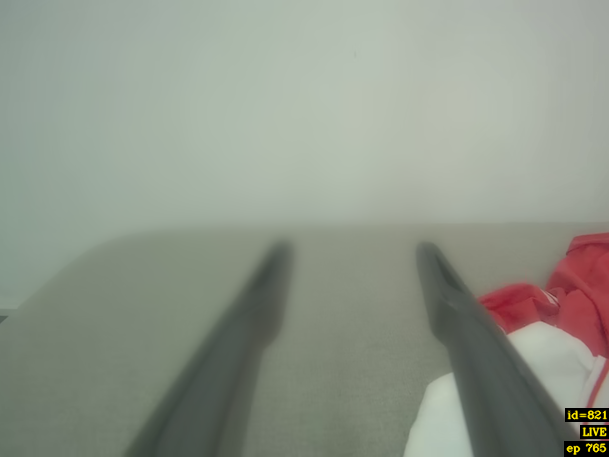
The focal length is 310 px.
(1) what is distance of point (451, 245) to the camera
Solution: The depth is 39 cm.
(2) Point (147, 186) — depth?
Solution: Somewhere near 62 cm.
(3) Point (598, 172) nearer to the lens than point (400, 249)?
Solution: no
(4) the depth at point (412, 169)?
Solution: I'd estimate 61 cm.
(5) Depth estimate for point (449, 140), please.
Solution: 58 cm from the camera.
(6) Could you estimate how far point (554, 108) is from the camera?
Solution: Roughly 55 cm from the viewpoint.
